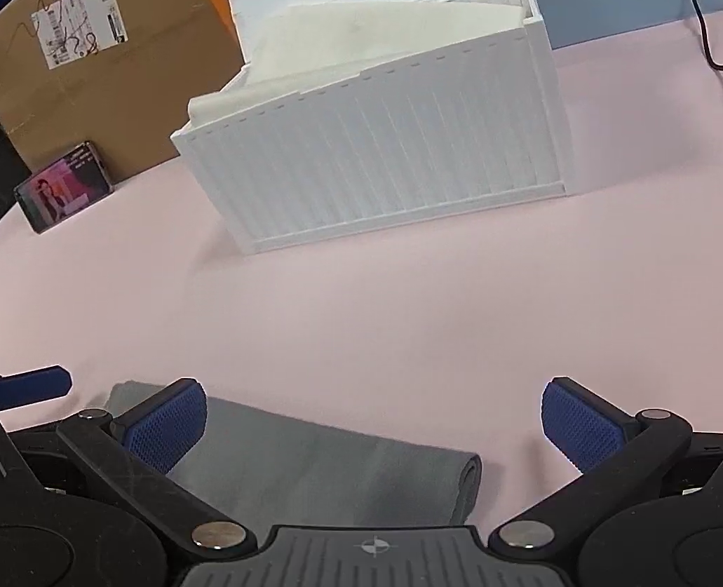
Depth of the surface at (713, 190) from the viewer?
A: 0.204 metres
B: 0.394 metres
A
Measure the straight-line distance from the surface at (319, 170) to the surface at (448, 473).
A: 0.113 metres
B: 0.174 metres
B
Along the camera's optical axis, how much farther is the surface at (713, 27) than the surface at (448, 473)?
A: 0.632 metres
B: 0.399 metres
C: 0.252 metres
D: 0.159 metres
D
